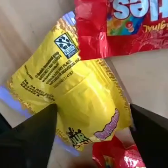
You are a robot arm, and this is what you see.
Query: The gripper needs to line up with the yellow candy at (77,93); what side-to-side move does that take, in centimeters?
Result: The sideways correction needed to align the end effector with the yellow candy at (77,93) is 1.2 cm to the left.
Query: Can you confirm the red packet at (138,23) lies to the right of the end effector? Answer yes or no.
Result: yes
